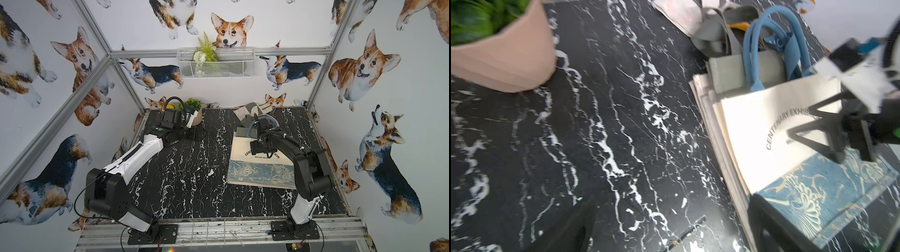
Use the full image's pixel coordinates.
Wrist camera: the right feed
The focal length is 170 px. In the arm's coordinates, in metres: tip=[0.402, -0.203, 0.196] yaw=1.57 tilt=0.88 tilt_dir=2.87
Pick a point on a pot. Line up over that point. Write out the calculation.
Pot: pixel (504, 49)
Spot straight below the gripper: (636, 187)
Error right in the picture: about -0.153 m
Error up in the picture: about 0.128 m
Picture right, in the arm's axes = (cos(yaw), sin(yaw)) = (cos(1.57), sin(1.57)) = (0.001, 1.000)
Picture up, in the arm's axes = (-sin(yaw), cos(yaw)) = (-1.000, 0.001)
Move = error right * picture right + error up * picture up = -0.153 * (0.001, 1.000) + 0.128 * (-1.000, 0.001) = (-0.128, -0.153) m
New position = tip + move = (0.402, -0.203) + (-0.128, -0.153) = (0.274, -0.356) m
Distance to move = sqrt((-0.128)^2 + (-0.153)^2) = 0.199 m
Lined up already (within 0.02 m)? 0.199 >= 0.02, so no
